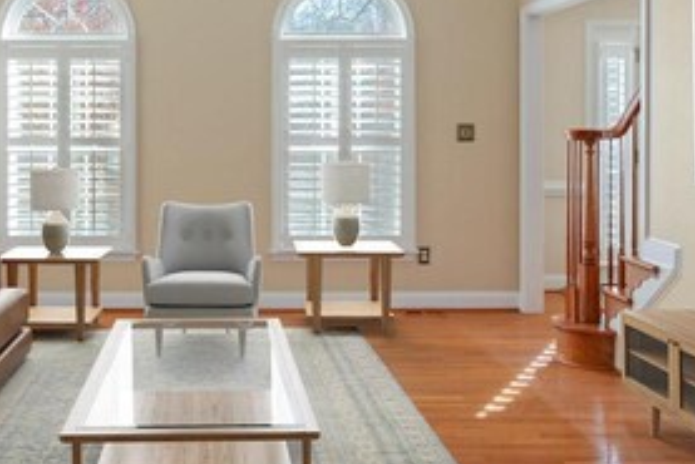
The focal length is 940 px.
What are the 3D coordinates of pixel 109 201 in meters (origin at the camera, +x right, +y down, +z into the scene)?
(-1.83, -0.23, 7.04)

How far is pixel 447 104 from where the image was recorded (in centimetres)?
730

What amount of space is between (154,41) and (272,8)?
943mm

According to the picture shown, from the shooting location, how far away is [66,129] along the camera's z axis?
273 inches

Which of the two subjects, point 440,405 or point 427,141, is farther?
point 427,141

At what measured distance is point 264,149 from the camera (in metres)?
7.15

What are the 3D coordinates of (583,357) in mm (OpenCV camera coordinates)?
(1354, 711, 5856)

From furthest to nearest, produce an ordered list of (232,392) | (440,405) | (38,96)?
(38,96) → (440,405) → (232,392)

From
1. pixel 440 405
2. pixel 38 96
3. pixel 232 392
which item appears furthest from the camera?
pixel 38 96

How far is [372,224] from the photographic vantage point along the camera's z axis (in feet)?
24.1

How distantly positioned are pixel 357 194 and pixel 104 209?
1.99 metres

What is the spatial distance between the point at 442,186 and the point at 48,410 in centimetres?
376

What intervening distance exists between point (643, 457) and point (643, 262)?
4.41 ft

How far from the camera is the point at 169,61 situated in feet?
22.9

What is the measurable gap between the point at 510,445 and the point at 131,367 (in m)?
1.70

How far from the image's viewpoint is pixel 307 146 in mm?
7230

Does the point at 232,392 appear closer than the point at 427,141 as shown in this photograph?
Yes

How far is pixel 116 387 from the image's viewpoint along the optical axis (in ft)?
11.8

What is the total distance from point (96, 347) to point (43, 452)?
196 centimetres

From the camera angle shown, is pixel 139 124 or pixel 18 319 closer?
pixel 18 319

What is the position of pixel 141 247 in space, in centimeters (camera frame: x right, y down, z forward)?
(-158, 12, 708)

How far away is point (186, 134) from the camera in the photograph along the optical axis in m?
7.04

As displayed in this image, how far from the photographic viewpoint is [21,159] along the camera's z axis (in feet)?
22.8
